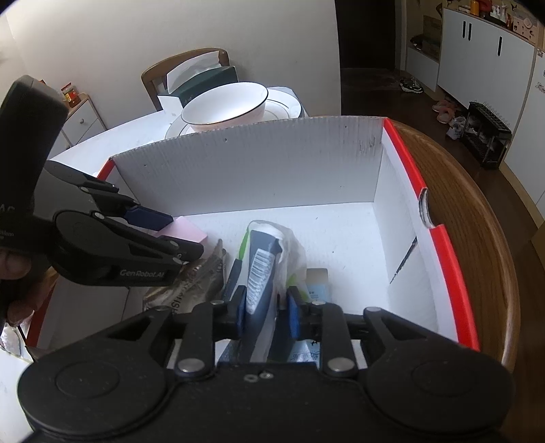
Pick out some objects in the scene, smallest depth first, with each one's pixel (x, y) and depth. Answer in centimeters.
white cardboard box: [349, 189], 25.7 cm
white bowl: [230, 105], 32.6 cm
white plate: [280, 105], 34.9 cm
green tissue box: [203, 82], 41.1 cm
white cabinet: [79, 122], 93.2 cm
wooden chair: [156, 75], 95.1 cm

